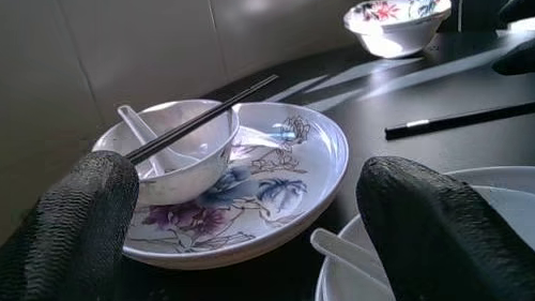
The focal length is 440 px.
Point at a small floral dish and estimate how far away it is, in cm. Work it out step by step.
Location: (395, 27)
Edges: (354, 32), (440, 22)
Size in the image = √((440 - 354)² + (32 - 22)²) = 87 px
Real size ≈ 10.5 cm
Distance from the camera = focal length · real size / size in the image = 440 · 10.5 / 87 = 53.1 cm
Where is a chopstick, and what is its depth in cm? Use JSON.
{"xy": [141, 154], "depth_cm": 34.3}
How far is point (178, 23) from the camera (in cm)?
57.7
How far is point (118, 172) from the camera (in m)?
0.09
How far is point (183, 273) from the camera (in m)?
0.31
